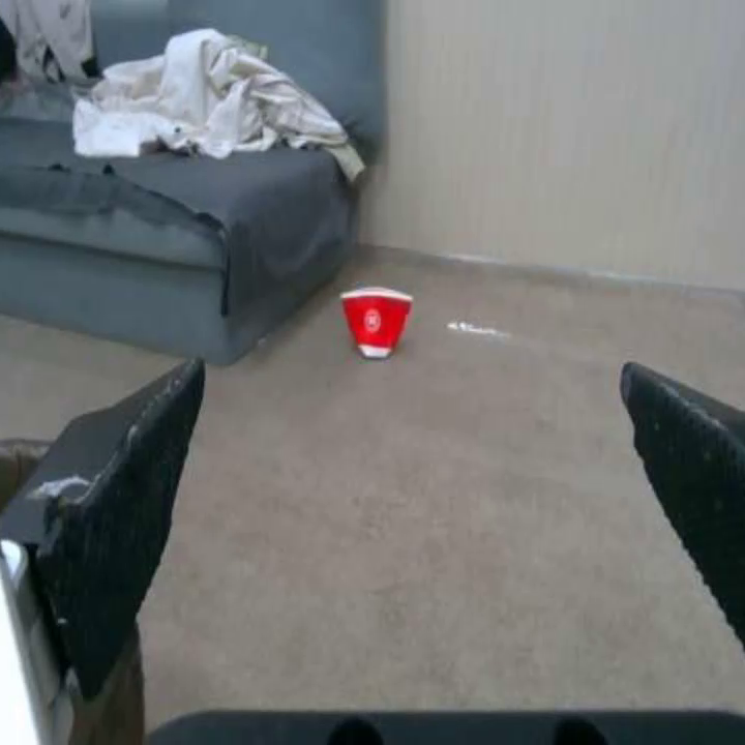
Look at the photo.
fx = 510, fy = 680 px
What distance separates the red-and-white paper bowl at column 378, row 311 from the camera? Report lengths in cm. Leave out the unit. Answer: 107.4
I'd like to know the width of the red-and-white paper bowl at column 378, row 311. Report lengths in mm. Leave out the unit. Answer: 122
